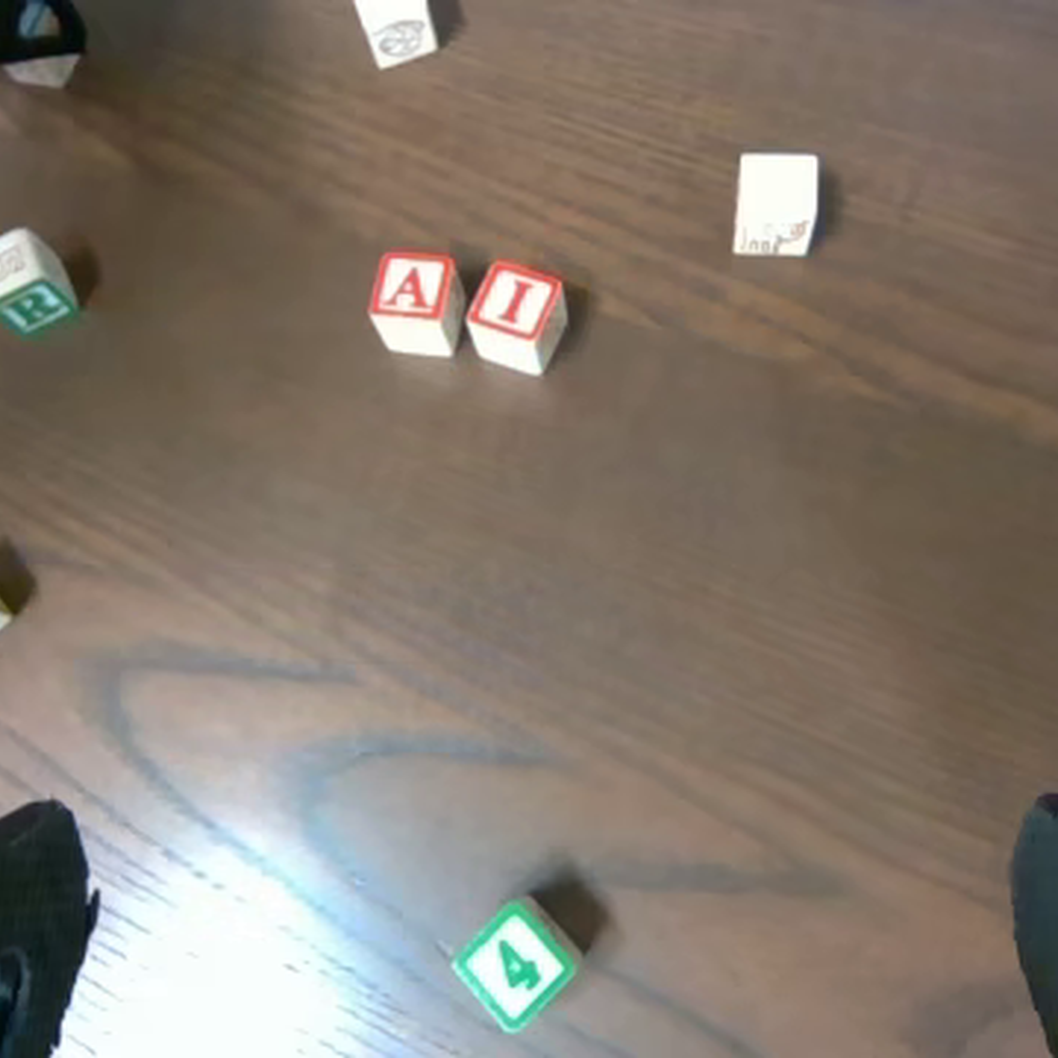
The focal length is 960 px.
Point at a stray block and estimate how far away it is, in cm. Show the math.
Location: (521, 312)
Endpoints: (501, 362), (535, 271)
Size in pixels = √((535 − 501)² + (362 − 271)²) = 97 px
Real size ≈ 3.8 cm
Distance from the camera = focal length × real size / size in pixels = 960 × 3.8 / 97 = 37.6 cm
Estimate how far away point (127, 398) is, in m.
0.42
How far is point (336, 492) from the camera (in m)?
0.39
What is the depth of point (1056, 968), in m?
0.09
